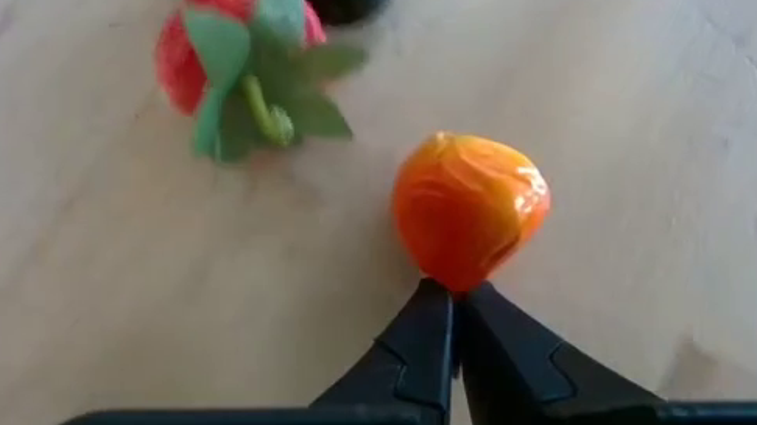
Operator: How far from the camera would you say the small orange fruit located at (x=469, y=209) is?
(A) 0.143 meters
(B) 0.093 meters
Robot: (B) 0.093 meters
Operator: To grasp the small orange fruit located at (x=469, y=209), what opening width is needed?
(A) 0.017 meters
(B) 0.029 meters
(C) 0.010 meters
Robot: (B) 0.029 meters
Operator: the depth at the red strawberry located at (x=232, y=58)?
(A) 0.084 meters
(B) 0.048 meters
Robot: (A) 0.084 meters
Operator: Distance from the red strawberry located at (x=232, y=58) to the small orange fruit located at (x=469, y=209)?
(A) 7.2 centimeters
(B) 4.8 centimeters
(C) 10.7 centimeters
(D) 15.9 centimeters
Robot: (B) 4.8 centimeters
